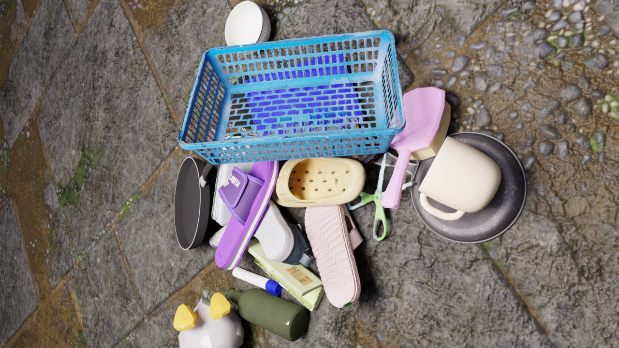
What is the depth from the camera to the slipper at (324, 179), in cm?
86.8
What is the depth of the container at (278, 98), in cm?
78.7
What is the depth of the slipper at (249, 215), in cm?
92.9
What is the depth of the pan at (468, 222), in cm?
78.3
